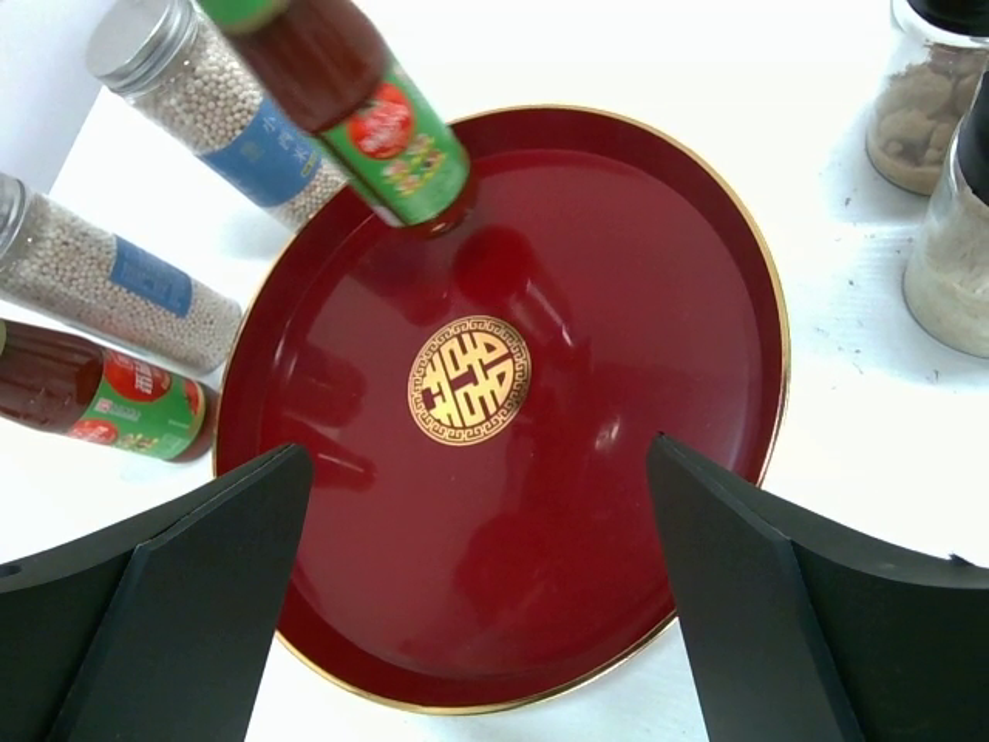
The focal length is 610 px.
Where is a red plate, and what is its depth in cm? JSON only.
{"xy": [479, 379], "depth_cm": 31.0}
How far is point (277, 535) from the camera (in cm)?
12.6
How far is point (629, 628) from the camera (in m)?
0.237
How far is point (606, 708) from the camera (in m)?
0.242
